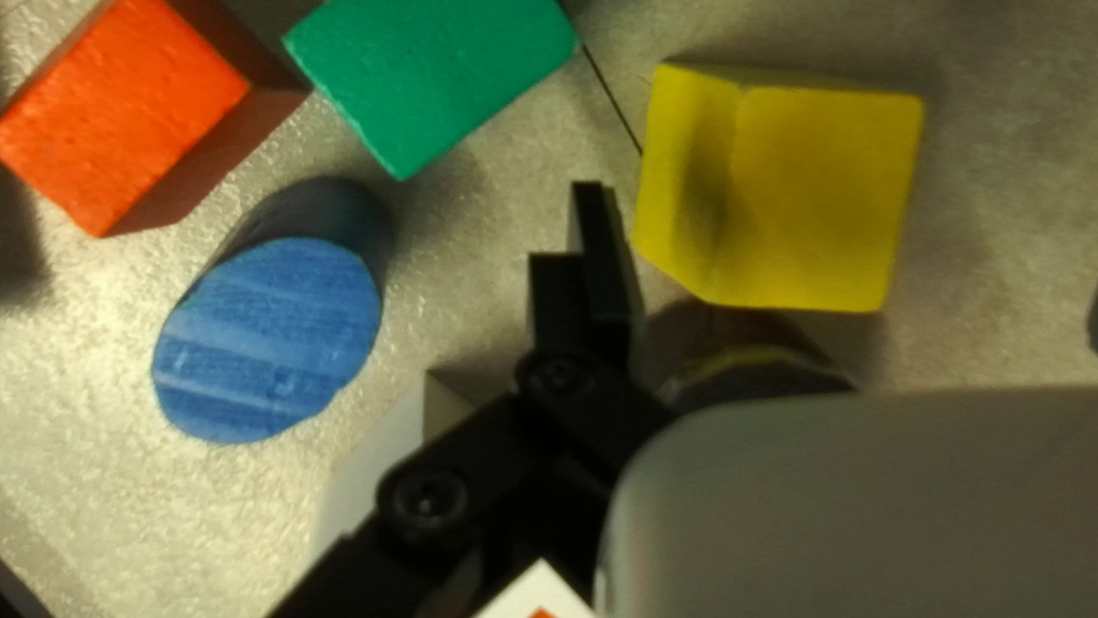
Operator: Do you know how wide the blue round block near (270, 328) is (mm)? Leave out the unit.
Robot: 42
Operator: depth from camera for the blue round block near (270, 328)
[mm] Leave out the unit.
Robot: 152
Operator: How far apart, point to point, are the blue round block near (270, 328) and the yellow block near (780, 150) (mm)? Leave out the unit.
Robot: 93
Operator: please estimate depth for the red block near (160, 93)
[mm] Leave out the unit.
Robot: 152
